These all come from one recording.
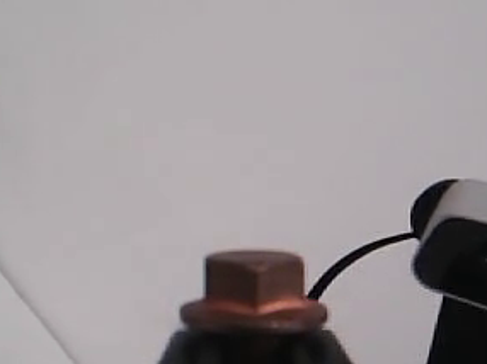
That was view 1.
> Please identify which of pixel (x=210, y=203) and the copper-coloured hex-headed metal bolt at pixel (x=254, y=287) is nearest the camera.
the copper-coloured hex-headed metal bolt at pixel (x=254, y=287)
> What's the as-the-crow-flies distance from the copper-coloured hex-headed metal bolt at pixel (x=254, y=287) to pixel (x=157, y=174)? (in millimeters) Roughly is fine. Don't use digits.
six hundred ninety-three millimetres
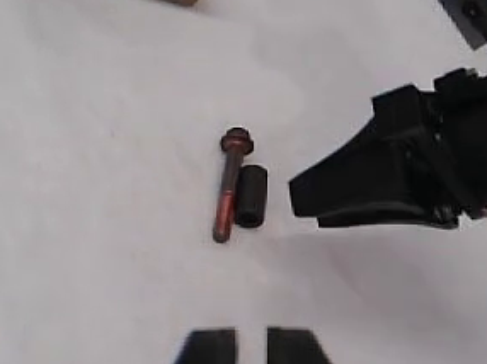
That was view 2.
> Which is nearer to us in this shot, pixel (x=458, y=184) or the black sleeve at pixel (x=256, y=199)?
pixel (x=458, y=184)
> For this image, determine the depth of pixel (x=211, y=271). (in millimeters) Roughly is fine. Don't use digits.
four hundred thirty-four millimetres
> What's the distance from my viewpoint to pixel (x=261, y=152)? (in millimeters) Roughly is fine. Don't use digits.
five hundred three millimetres
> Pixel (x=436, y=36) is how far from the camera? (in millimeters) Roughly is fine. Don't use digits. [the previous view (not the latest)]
seven hundred thirty-four millimetres
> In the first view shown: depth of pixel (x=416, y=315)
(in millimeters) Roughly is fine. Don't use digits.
seven hundred thirty-four millimetres
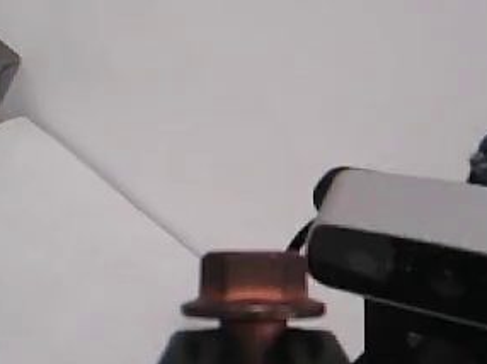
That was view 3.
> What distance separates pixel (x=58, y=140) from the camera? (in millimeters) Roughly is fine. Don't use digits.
eight hundred ninety-one millimetres
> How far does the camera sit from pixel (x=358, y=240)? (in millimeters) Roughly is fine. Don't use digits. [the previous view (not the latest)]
five hundred nine millimetres
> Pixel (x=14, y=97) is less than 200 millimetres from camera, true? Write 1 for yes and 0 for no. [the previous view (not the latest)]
0
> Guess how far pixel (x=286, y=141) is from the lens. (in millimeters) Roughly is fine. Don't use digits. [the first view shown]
seven hundred sixty-six millimetres
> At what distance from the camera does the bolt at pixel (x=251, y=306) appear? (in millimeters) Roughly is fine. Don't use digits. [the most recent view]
one hundred nine millimetres
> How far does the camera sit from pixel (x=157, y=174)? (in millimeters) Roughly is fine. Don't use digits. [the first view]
seven hundred ninety-six millimetres
